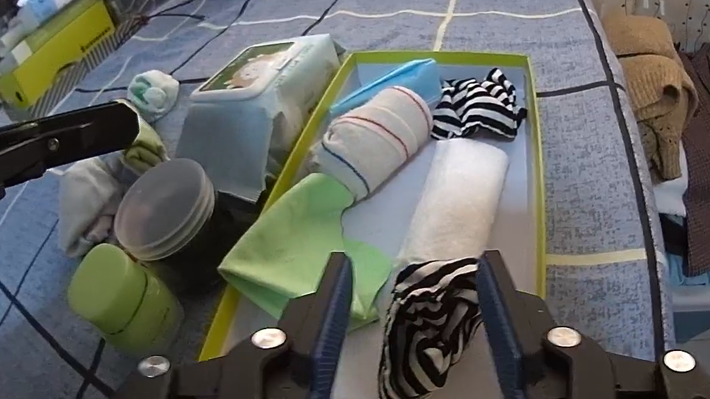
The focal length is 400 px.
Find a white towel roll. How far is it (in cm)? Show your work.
Position in the image: (464, 193)
Endpoints: (421, 196), (494, 221)
Size in the image = √((494 - 421)² + (221 - 196)²) = 77 px
True size ≈ 4.5 cm
Distance = focal length · true size / size in the image = 400 · 4.5 / 77 = 23.4 cm
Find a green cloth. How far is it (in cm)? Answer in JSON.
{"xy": [298, 244], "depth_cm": 21.2}
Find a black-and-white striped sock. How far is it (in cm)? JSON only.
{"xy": [432, 321], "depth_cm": 15.4}
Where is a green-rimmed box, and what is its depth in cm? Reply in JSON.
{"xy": [531, 173], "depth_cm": 23.0}
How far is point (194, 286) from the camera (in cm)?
21.3
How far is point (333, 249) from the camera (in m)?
0.224
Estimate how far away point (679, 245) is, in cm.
49.4
